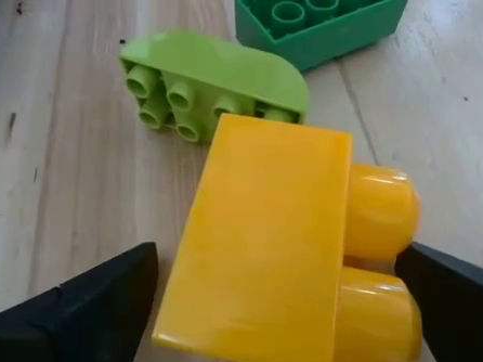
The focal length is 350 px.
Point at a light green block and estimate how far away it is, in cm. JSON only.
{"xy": [213, 83], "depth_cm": 10.7}
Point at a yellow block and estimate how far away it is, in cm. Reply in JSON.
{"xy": [275, 251], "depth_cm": 8.1}
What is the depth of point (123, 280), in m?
0.083
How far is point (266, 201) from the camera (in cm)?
8.7
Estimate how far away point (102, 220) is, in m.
0.119
